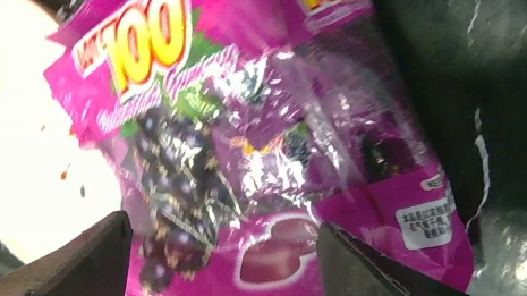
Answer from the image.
- How far is the bag near (x=231, y=120) from where the fingertips are?
- Estimated at 0.036m.
